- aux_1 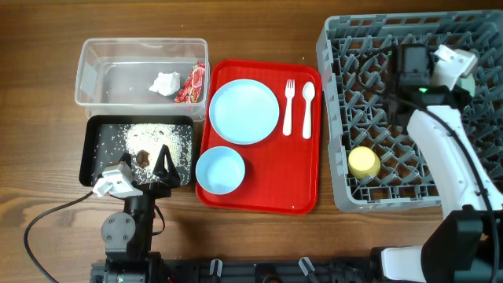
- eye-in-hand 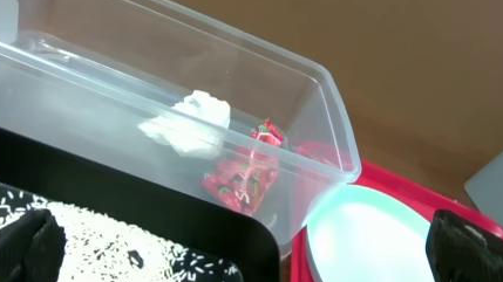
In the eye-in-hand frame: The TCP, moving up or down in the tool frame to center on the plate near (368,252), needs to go 217 millimeters down.
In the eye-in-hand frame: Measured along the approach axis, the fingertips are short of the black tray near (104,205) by 138 millimeters.
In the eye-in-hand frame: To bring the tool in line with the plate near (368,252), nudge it right.
